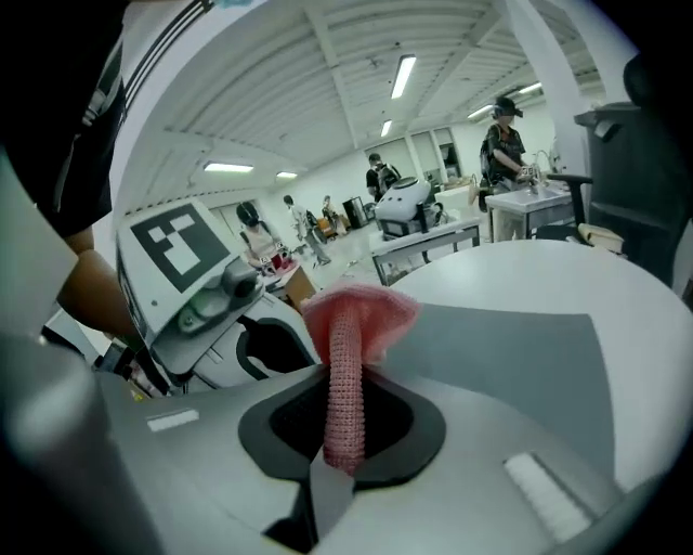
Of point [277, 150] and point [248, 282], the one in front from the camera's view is point [248, 282].
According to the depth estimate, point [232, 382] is 8.7 cm from the camera.
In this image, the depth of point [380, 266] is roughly 104.9 cm.
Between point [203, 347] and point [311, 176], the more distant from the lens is point [311, 176].
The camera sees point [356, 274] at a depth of 279.8 cm.
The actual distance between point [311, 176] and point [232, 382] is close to 667.7 cm.
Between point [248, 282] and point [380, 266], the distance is 98.5 cm.
